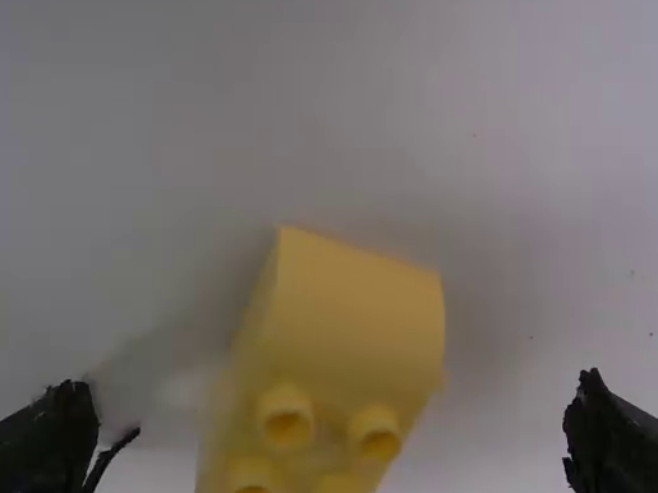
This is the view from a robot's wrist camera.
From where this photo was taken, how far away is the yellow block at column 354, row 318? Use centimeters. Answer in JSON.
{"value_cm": 7.8}
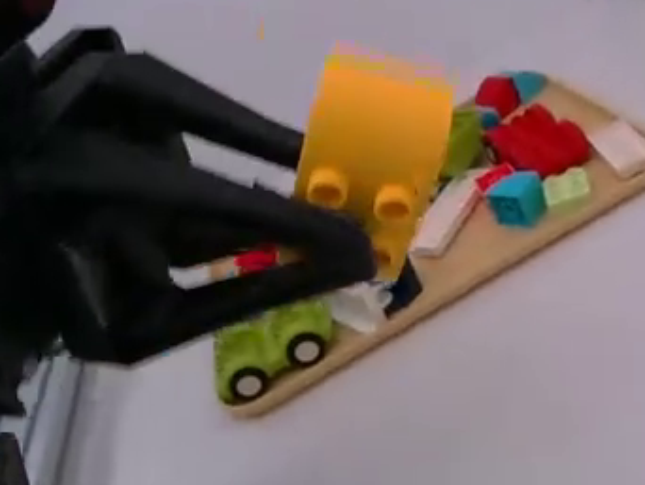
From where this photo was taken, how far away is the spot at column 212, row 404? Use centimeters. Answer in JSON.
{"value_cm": 57.5}
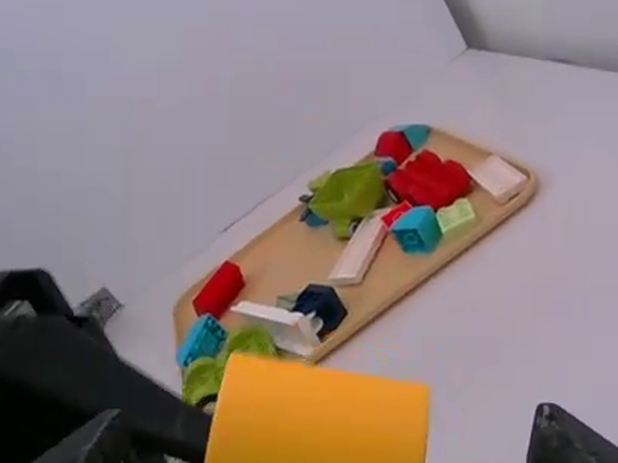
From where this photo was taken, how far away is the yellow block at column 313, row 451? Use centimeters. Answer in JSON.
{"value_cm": 8.5}
